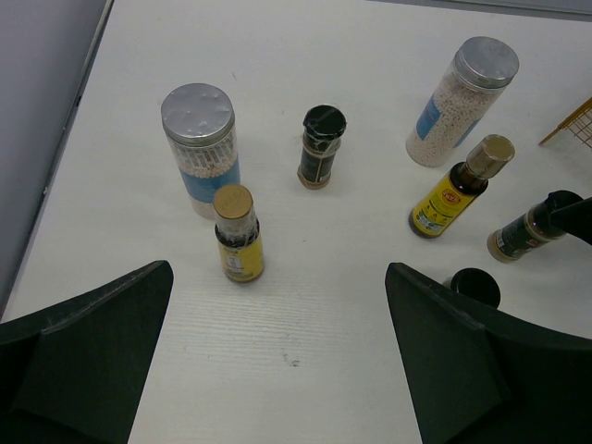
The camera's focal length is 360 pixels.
1. The silver-lidded jar at pixel (198,113): nearer than 30 cm to the end effector's fingertips? Answer yes or no.
yes
2. If the end effector travels 8 cm straight along where it's pointed, does it stop short of the yellow-labelled bottle at pixel (465,182)? Answer yes or no.
yes
3. Looking down from my wrist, is the yellow-labelled bottle at pixel (465,182) off to my left? Answer yes or no.
no
